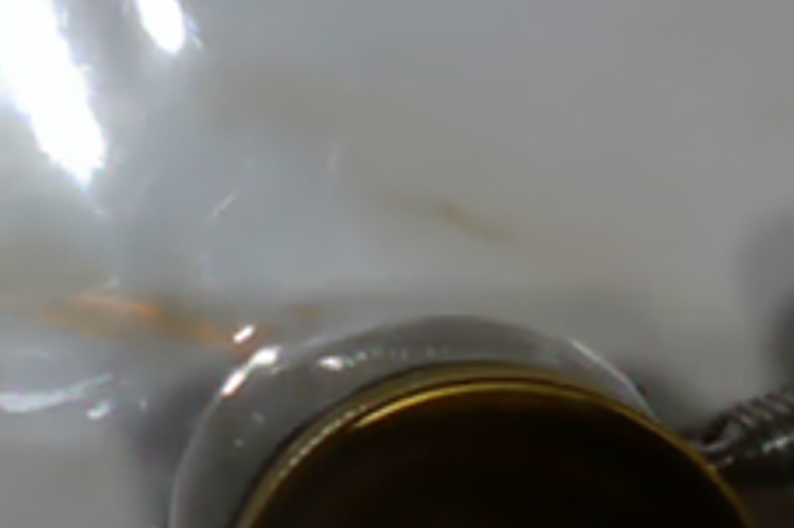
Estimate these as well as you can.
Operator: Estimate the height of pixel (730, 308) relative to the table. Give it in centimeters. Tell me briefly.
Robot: Relative to the table, the height of pixel (730, 308) is 0.0 centimeters.
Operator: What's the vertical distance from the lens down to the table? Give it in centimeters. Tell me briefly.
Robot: The lens's height over the table is 28.2 centimeters.
